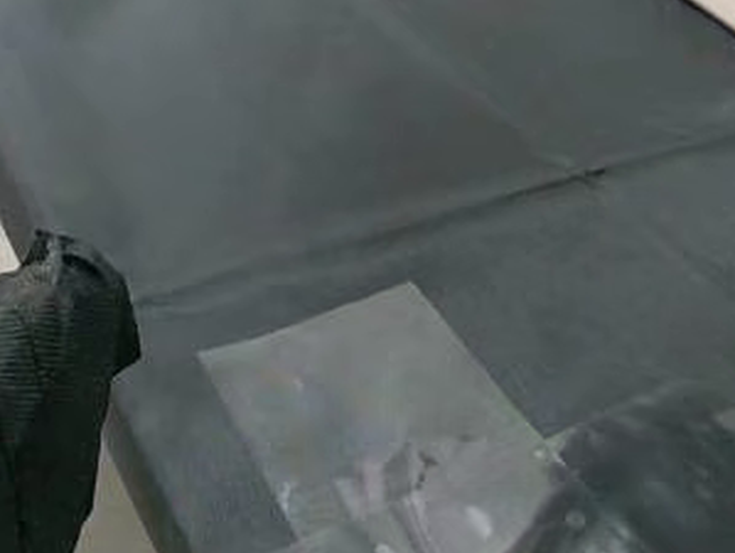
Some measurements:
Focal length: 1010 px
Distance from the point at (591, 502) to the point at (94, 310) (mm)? Looks like 124 millimeters.
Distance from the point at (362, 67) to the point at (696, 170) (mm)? Looks like 100 millimeters.
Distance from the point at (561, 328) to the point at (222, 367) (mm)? Looks like 75 millimeters.
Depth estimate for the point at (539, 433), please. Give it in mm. I'd say 199 millimeters.
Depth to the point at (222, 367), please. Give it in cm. That's 20.0 centimeters.
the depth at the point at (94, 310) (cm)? Roughly 9.2 centimeters from the viewpoint.
